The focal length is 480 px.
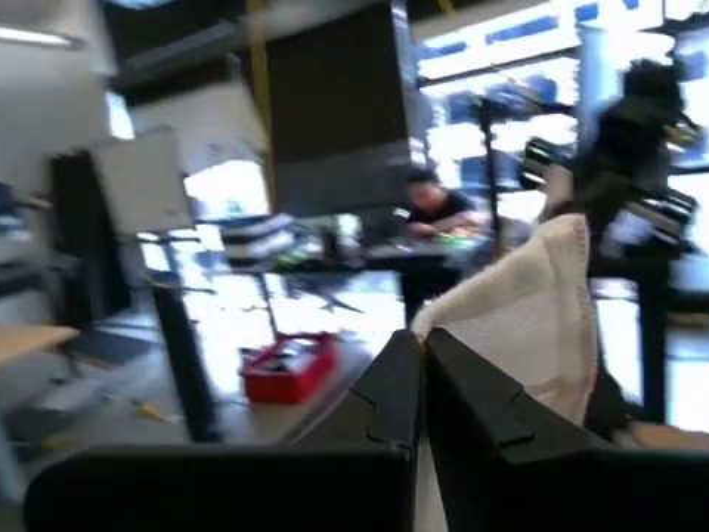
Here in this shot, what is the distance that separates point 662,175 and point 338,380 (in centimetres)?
273.3

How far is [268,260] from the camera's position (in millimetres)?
2803

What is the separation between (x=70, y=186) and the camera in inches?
154.75

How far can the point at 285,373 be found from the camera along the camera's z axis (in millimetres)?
2881

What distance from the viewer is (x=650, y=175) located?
1.420 ft

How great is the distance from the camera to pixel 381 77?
3.421 m

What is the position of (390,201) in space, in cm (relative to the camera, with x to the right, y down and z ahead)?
(27.2, -47.6, 355.5)

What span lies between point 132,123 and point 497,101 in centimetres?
426.2

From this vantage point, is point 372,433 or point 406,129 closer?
point 372,433

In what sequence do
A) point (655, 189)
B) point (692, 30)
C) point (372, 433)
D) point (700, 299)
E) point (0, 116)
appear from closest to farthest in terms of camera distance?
point (372, 433)
point (655, 189)
point (700, 299)
point (692, 30)
point (0, 116)

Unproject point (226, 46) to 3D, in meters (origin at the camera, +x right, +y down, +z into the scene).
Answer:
(-1.027, -1.768, 3.903)

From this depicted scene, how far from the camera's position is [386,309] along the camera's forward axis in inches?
143.25

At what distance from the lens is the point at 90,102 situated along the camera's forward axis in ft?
14.143

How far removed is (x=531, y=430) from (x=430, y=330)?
4.4 centimetres

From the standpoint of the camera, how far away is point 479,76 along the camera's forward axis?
3255 mm

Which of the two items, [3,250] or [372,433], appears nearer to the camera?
[372,433]

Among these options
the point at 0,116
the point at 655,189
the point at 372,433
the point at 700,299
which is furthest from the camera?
the point at 0,116

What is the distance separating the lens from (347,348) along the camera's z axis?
136.37 inches

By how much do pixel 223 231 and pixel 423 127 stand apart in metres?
1.601

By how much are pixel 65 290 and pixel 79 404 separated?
3.344 feet

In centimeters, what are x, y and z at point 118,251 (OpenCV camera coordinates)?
(-205.3, -12.2, 425.5)

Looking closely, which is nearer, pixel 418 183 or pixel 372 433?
pixel 372 433

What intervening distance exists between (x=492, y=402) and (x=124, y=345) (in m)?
4.386
